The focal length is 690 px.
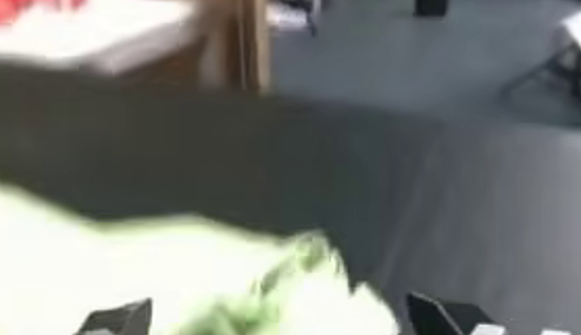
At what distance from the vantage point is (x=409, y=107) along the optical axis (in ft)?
10.664

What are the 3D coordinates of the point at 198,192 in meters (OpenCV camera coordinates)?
(-0.064, 0.017, 0.474)

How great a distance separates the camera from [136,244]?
0.383 metres

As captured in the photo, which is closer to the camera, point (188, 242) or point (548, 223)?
point (188, 242)

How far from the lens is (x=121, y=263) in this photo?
36.2 cm

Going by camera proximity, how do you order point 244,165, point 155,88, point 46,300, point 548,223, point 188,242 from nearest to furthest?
point 46,300 → point 188,242 → point 548,223 → point 244,165 → point 155,88

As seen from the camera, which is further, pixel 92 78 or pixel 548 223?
pixel 92 78

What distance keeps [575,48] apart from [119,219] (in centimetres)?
365.0

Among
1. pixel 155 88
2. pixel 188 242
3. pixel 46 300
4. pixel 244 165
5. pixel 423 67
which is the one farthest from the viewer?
pixel 423 67

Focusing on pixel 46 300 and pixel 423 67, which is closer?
pixel 46 300

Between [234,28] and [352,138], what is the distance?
83.4 cm

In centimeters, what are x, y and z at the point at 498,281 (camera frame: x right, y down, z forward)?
(11.2, 6.2, 38.0)

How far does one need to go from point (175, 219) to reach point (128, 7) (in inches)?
31.22

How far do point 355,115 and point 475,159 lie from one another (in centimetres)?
12.7

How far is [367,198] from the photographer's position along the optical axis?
0.471 metres

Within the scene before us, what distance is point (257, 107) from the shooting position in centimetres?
64.1

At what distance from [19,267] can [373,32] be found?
449.8cm

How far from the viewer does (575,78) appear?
3.391 meters

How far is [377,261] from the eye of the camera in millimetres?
398

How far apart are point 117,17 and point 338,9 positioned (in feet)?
14.557

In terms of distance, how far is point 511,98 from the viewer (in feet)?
10.976

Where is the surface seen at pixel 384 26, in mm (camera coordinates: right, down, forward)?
(648, -994, 4825)

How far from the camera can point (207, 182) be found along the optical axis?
49.2cm
